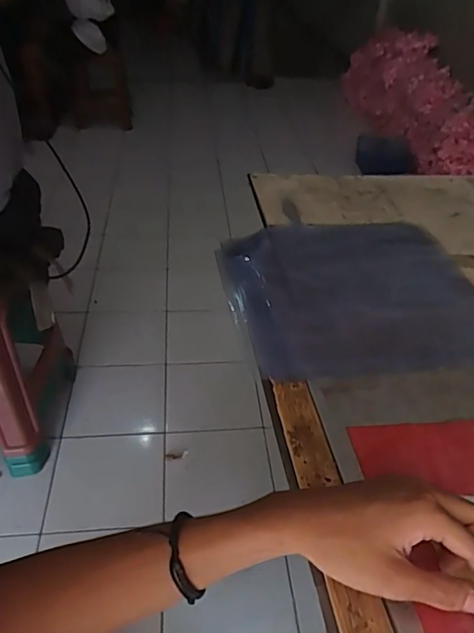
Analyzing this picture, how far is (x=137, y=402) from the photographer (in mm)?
1577

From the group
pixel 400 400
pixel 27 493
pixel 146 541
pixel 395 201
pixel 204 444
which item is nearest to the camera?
pixel 146 541

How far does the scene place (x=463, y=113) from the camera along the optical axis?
8.249ft

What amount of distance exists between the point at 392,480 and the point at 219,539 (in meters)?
0.123

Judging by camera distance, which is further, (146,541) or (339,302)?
(339,302)

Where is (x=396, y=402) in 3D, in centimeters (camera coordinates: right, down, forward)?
(14.7, 7.9, 46.1)

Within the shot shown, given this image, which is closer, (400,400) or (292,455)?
(292,455)

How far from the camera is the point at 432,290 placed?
57.8cm

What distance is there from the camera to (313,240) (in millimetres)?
654

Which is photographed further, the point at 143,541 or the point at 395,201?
the point at 395,201

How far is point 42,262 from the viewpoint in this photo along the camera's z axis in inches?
48.32

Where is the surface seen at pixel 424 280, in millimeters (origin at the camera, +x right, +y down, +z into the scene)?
(220, -42, 591)

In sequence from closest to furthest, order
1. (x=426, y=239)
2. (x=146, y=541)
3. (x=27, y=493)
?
(x=146, y=541)
(x=426, y=239)
(x=27, y=493)

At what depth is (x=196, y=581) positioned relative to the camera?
1.121ft

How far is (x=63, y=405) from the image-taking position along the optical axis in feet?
4.972

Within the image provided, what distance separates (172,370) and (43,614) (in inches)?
53.07

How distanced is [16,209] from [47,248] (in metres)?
0.130

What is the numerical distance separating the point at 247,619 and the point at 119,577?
0.895 m

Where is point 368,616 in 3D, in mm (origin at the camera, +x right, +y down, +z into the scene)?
(83, 189, 314)

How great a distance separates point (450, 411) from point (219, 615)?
895mm

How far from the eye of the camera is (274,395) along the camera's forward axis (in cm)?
46.2

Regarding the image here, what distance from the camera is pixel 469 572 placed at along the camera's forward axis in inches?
12.78

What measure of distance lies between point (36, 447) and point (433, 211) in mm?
1104
